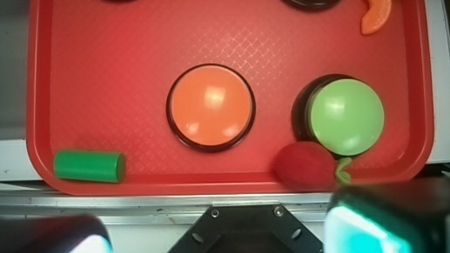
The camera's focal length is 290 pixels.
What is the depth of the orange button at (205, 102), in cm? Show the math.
Real size: about 7.7 cm
Edges: (180, 77), (240, 137)
Size in pixels = sqrt((240 - 180)^2 + (137 - 77)^2) = 85 px
Distance from the camera = focal length * real size / size in pixels = 290 * 7.7 / 85 = 26.3 cm
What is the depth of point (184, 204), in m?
0.277
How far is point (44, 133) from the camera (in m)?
0.280
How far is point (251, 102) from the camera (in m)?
0.264
